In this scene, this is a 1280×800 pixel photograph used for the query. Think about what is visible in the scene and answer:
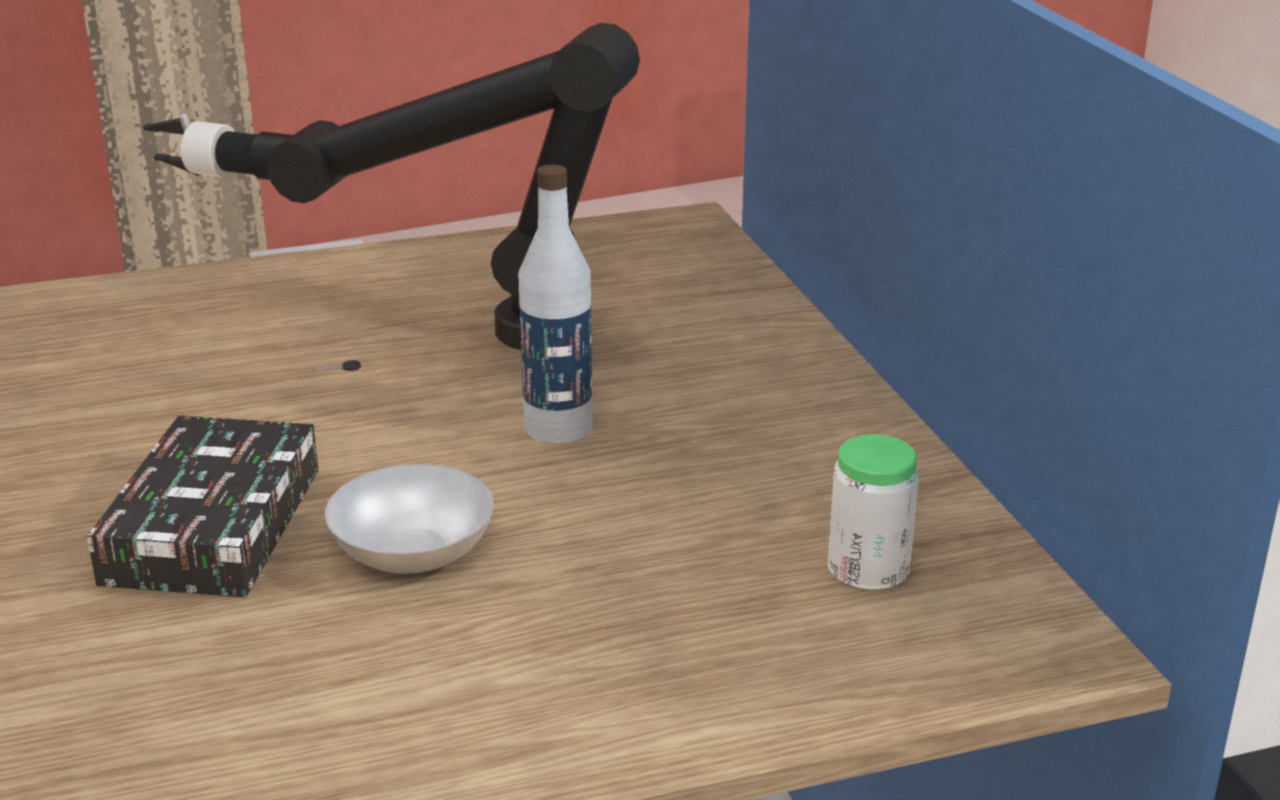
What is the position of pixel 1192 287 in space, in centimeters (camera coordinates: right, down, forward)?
(46.9, -9.6, 142.1)

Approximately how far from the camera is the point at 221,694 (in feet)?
4.74

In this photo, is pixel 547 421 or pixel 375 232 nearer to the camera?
pixel 547 421

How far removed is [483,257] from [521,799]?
1.07m

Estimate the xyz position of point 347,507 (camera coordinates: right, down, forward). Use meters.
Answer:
(-0.288, 0.106, 1.648)

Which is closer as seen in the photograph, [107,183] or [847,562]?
[847,562]

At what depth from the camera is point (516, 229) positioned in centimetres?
198.5

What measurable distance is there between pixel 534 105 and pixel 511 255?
0.605ft

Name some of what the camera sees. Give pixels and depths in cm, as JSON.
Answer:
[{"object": "key", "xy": [344, 365], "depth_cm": 197.5}, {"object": "bowl", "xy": [409, 516], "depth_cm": 167.7}]

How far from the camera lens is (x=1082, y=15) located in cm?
525.9

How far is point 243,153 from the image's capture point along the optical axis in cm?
204.2

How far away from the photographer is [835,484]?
1.55 metres

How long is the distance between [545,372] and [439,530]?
0.22 meters

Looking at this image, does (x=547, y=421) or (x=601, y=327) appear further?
(x=601, y=327)

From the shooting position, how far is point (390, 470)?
167.9 cm

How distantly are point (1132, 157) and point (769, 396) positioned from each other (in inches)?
22.21

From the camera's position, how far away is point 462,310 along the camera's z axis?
2.12m

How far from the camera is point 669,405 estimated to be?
6.226 feet
